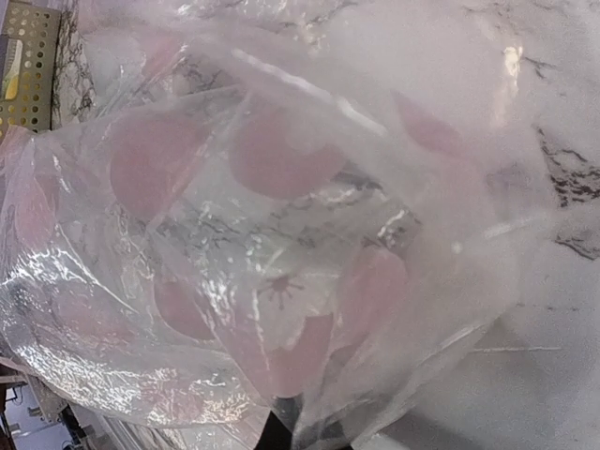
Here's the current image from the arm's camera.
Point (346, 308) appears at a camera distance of 0.09 m.
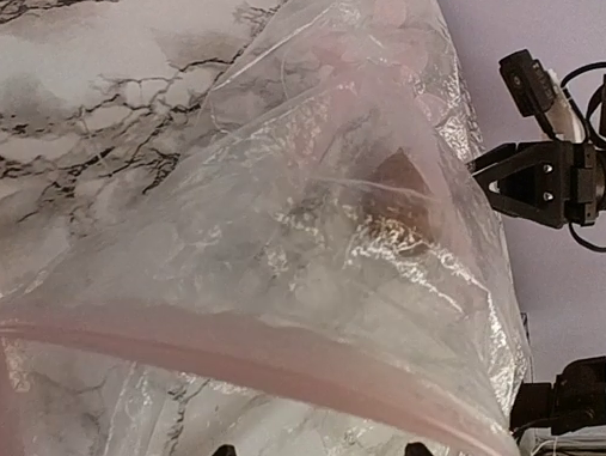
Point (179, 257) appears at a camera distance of 0.16 m.
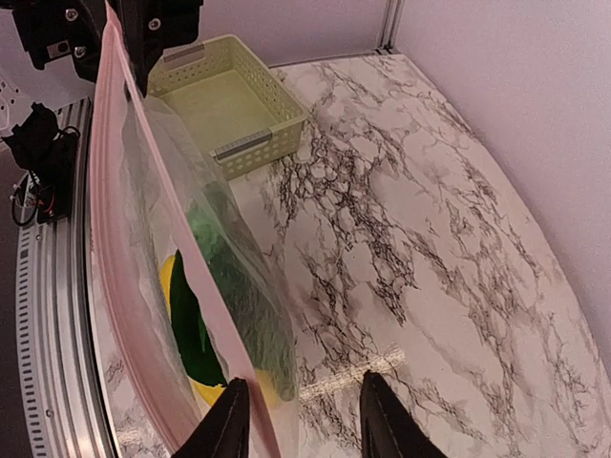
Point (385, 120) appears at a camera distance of 0.56 m.
